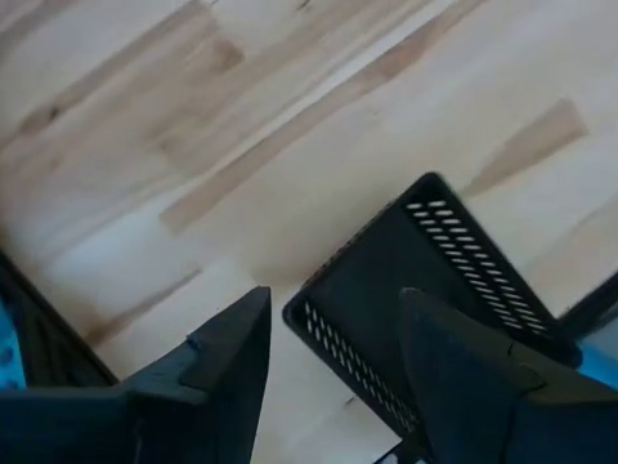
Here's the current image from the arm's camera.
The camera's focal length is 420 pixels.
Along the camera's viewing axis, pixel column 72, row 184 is 24.2 cm out.
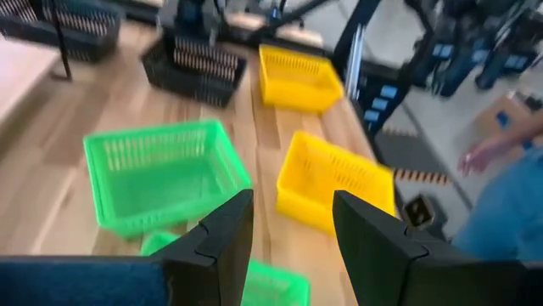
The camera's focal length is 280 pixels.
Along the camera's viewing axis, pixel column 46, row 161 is 31.4 cm out.
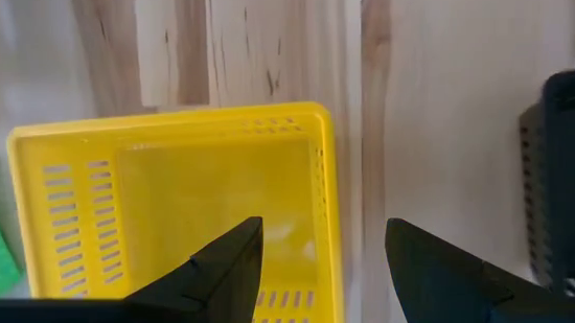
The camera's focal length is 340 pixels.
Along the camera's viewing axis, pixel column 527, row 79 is 17.0 cm out.
